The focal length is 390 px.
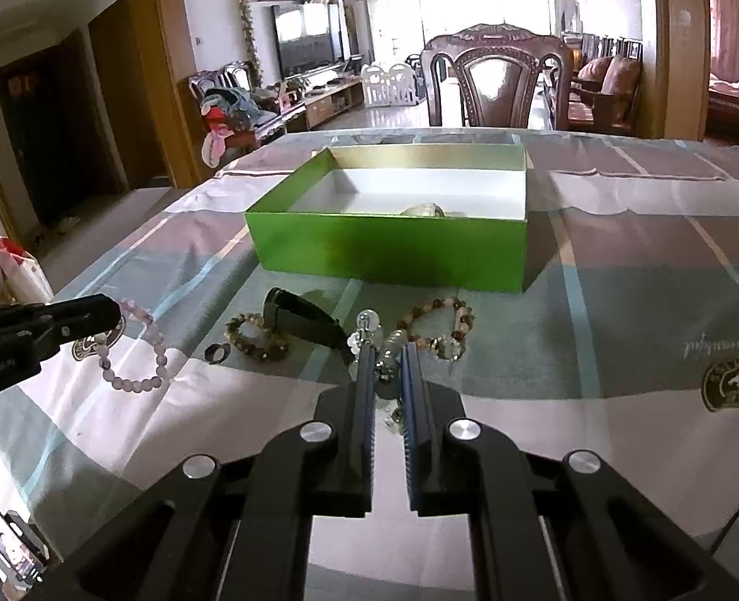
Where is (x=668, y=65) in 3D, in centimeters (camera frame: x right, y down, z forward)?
(161.9, -122.2, 132.1)

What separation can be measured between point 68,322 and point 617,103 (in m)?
2.807

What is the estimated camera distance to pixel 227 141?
2886 millimetres

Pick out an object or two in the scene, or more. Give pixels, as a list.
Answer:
- pale bracelet (138, 352)

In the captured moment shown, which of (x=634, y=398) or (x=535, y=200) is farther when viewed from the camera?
(x=535, y=200)

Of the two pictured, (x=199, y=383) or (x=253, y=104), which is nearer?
(x=199, y=383)

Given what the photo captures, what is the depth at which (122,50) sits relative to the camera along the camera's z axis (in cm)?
258.2

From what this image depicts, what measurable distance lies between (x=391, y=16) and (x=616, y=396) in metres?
6.239

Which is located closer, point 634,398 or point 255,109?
point 634,398

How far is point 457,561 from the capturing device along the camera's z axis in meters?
0.169

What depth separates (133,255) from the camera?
51.2 cm

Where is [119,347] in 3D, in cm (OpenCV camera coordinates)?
(-26.3, 5.6, 34.6)

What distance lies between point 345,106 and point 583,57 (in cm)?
294.2

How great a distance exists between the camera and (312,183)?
1.607ft

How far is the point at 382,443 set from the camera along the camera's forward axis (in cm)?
23.8

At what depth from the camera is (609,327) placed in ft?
0.898

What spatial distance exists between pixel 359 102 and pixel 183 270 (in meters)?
5.003

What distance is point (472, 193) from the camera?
47.4 centimetres
